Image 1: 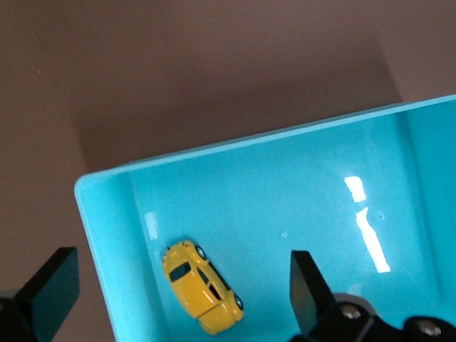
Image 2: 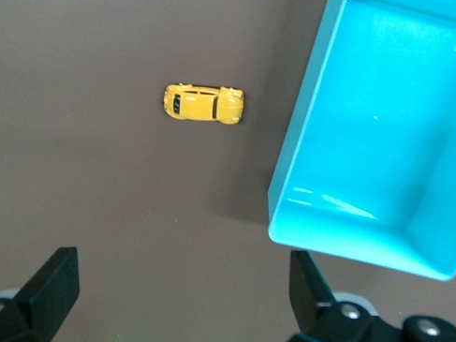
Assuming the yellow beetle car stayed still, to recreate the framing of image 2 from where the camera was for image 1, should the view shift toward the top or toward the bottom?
toward the bottom
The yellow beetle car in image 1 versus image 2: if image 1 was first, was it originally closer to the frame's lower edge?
yes
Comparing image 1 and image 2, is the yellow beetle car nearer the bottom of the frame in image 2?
no
